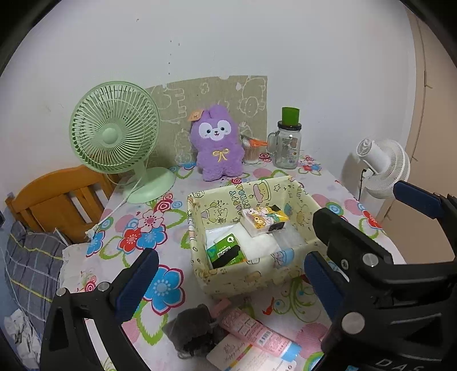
Operator: In the real world, how wide is the purple plush in m? Answer in JSON.
Robot: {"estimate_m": 0.128}
Operator: What distance is the green lid from the camera at in m? Answer in JSON.
Robot: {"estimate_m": 0.429}
Operator: Quick one: depth of the pale yellow fabric box in m? Answer in JSON.
Robot: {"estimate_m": 0.311}
Operator: depth of the purple plush
I need it in m. Answer in JSON.
Robot: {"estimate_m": 0.459}
